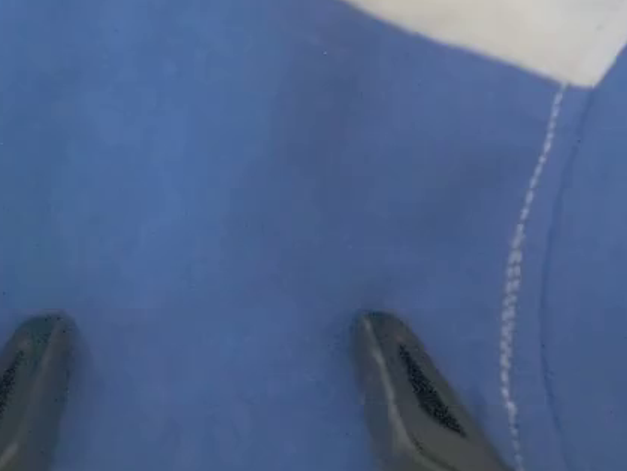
Could you estimate how far point 311,339 is from the camera, in mm? Return JSON. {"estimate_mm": 100}
Find the depth of point 146,110. Use mm. Return JSON. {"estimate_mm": 94}
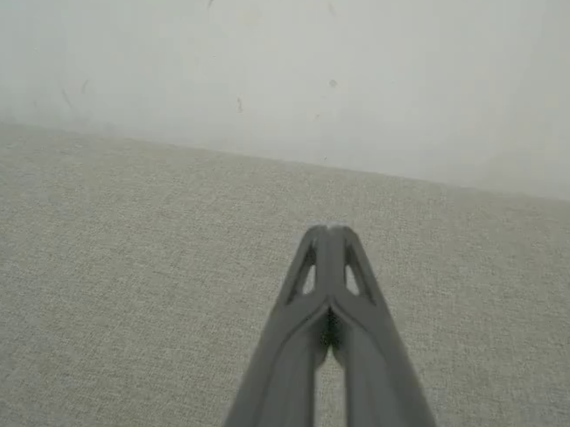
Could you estimate how far point 524,188 is from the camera, in mm? Return JSON. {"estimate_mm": 559}
Find the depth of point 546,255. Use mm. Return JSON. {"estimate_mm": 340}
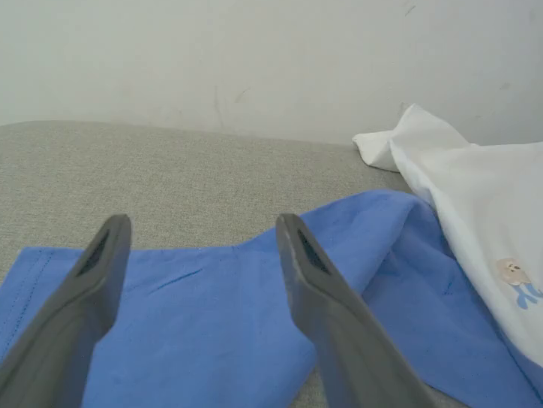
Could you estimate how far point 469,137 is from the camera, in mm? Return JSON. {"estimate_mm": 588}
Find the depth of point 151,24. Use mm. Return JSON. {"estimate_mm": 480}
